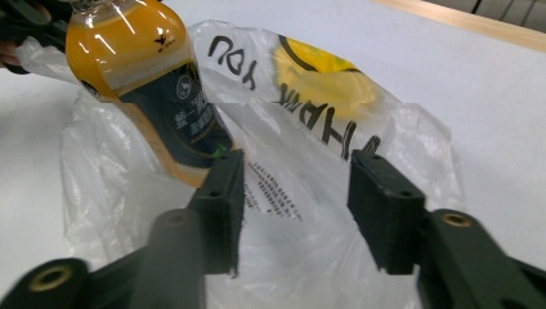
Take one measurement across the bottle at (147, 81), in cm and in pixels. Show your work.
Physical size ≈ 4.9 cm
Edges: (121, 108), (190, 40)
Apparent size = √((190 - 121)² + (108 - 40)²) = 97 px
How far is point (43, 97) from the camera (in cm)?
34.4
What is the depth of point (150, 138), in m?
0.169
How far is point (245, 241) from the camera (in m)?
0.190
